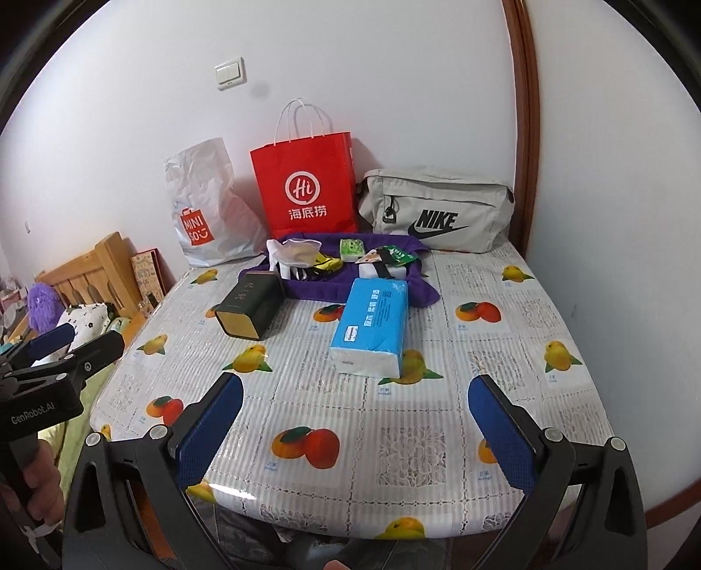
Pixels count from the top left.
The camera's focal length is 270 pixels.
- Which way in the image, up or down, should the robot move the blue tissue pack at <368, 339> to put it at the grey Nike backpack at <456, 212>?
- up
- Is the width of the blue tissue pack at <368, 339> larger than 6cm?
- yes
- The location of the purple cloth at <334, 290>: how do I move the grey Nike backpack at <456, 212> there, using the camera's left/right, up/down and forward/back? (in centimeters) A rough figure will do.
- 26cm to the left; 18cm down; 7cm back
- If someone dragged the grey Nike backpack at <456, 212> to the blue tissue pack at <368, 339>, would that drag bring the object closer to the camera or farther from it?
- closer
